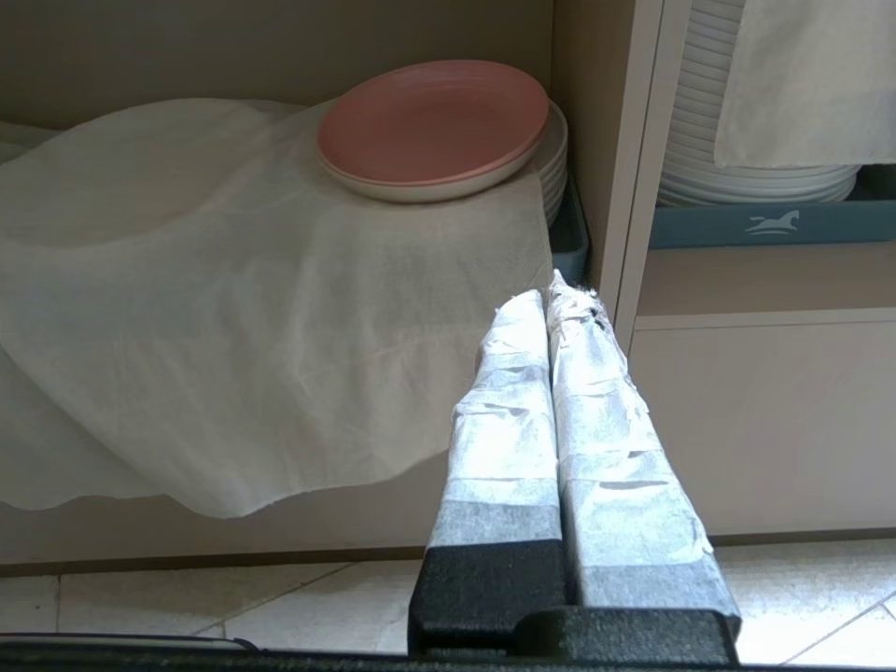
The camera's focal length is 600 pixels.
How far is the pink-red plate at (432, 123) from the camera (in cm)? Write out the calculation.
Physical span ~ 19.1 cm
Opposite edges: (318, 139), (548, 108)
Apparent span = sqrt((548 - 318)**2 + (139 - 108)**2) = 232 px
Depth = focal length * physical span / apparent span = 600 * 19.1 / 232 = 49.4 cm
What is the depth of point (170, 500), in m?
0.62
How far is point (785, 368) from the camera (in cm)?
50.4
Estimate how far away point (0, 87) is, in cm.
65.4
